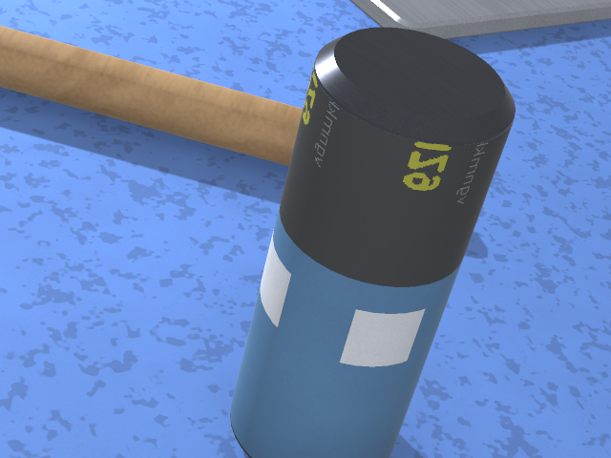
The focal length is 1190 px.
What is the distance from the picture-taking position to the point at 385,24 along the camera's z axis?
623 mm

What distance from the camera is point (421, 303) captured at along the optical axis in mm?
319

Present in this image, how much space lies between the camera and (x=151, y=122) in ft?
1.61

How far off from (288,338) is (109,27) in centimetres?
28.3

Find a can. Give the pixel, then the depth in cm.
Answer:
(367,241), 30.2 cm

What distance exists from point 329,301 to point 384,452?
0.07 metres

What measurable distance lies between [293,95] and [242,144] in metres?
0.07

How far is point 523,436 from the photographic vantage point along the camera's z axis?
0.40 metres

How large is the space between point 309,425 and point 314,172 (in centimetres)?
8.1

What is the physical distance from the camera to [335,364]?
0.33m

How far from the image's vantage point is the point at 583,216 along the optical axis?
0.52 meters

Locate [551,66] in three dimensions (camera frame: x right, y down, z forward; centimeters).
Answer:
(13.1, -8.7, 63.5)

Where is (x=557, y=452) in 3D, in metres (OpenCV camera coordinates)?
(0.084, 0.075, 0.397)

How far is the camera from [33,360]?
380mm

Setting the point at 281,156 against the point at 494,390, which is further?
the point at 281,156

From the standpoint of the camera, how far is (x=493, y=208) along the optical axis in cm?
51.0

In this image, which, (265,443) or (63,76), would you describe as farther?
(63,76)

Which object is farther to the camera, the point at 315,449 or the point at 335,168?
the point at 315,449
